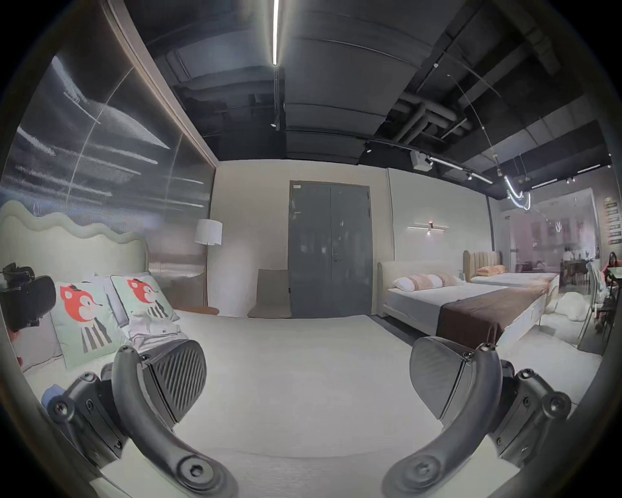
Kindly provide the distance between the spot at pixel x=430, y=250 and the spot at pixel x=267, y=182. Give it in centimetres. 333.3 cm or so.
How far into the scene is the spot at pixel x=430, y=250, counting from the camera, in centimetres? Around 318.2 cm.
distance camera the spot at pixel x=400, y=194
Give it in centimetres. Close to 319.5 cm.
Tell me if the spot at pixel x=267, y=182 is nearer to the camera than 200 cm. No.
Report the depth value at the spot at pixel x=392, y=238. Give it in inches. 123.6 in, roughly.
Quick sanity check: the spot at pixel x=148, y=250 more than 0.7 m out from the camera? Yes.
